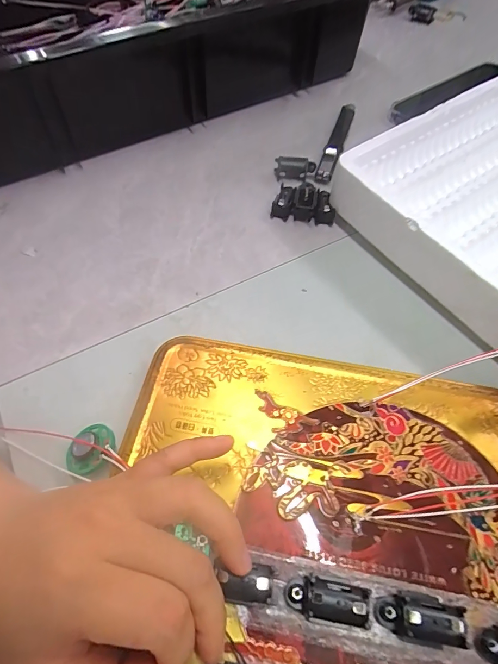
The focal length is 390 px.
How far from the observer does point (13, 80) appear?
0.273 m

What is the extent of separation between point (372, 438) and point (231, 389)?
3.29 inches

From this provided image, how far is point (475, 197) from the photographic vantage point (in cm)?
30.0

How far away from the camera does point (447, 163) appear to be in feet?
1.001

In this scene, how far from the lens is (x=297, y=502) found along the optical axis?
196mm

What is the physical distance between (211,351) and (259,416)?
51 mm

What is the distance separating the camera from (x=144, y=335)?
0.263 metres

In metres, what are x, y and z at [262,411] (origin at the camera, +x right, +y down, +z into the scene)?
(0.008, 0.045, 0.221)

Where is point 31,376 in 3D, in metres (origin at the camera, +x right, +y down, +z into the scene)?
(-0.138, 0.028, 0.247)

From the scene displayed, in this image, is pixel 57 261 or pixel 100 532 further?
pixel 57 261

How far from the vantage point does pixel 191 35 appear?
30.8cm

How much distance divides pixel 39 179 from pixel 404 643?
0.412 meters

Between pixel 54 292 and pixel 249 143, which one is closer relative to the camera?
pixel 54 292

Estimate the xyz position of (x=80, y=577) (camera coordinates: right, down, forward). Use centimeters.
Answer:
(-5.5, 8.1, 12.8)

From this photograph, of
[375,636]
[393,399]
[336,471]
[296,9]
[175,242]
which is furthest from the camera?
[296,9]

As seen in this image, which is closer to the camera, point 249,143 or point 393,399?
point 393,399

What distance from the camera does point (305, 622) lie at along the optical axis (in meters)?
0.170

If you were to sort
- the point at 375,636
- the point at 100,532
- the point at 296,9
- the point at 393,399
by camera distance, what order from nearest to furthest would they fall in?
the point at 100,532 < the point at 375,636 < the point at 393,399 < the point at 296,9

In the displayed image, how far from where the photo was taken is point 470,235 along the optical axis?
26.7cm

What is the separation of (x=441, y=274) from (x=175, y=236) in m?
0.197

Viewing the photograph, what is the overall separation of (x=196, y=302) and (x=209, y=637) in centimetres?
19.0

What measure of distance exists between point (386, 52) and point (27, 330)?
19.94 inches

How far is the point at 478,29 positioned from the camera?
489 millimetres
